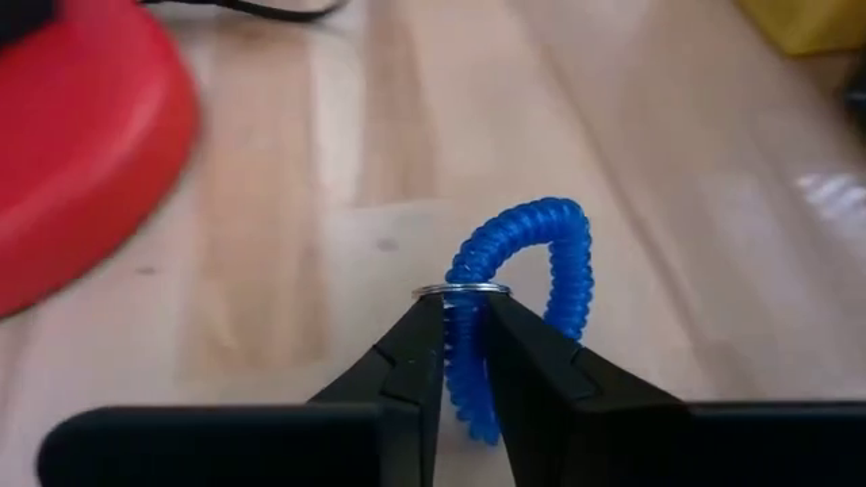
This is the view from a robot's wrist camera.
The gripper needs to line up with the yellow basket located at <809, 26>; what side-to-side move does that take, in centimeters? 13.1 centimeters to the right
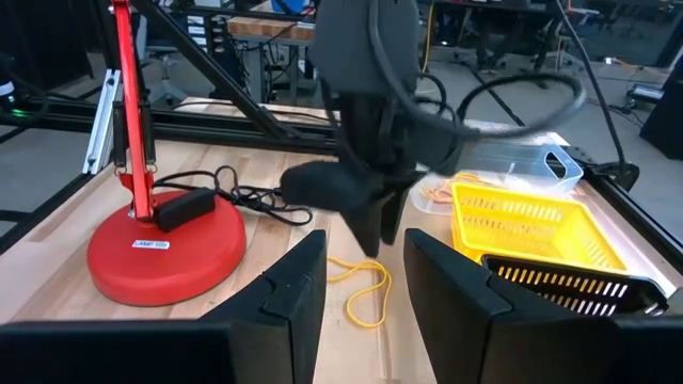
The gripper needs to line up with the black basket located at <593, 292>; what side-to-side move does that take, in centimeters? 22.5 centimeters to the right
